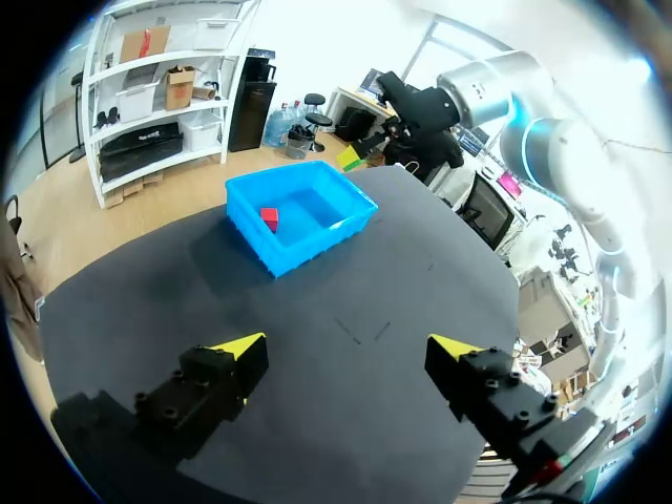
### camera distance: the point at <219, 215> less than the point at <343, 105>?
Yes

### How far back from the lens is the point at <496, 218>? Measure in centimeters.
About 123 centimetres

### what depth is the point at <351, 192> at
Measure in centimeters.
About 42 centimetres

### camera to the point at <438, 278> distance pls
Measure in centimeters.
About 46 centimetres

